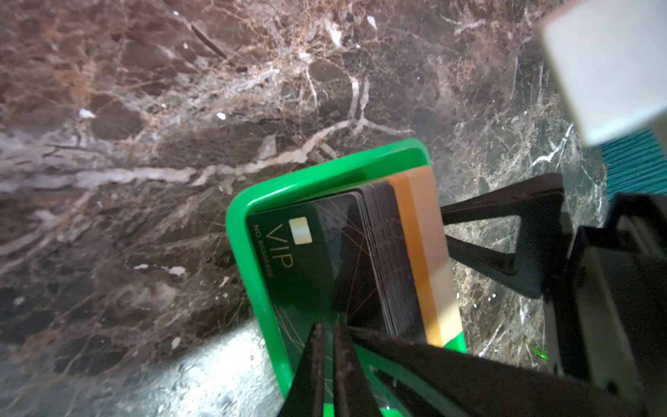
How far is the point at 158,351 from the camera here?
0.324ft

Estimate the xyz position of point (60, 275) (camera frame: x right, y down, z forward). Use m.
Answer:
(-0.097, 0.025, 0.085)

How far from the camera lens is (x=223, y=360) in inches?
4.33

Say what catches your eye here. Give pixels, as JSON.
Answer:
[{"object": "black card", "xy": [307, 259]}]

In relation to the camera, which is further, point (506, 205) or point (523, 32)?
point (523, 32)

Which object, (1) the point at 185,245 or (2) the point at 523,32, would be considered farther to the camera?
(2) the point at 523,32

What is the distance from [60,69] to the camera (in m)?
0.084

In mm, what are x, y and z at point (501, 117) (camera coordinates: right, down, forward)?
(163, -73, 217)

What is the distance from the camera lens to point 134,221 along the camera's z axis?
0.094 metres

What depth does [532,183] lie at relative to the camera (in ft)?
0.397

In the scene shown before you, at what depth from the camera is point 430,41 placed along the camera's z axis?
172mm

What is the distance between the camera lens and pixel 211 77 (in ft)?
0.349

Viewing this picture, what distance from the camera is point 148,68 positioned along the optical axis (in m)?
0.096

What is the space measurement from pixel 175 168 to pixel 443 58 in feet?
0.641

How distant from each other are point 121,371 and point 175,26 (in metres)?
0.135

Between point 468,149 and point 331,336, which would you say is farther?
point 468,149

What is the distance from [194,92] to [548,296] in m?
0.200

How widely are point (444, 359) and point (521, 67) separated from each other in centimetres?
28.5
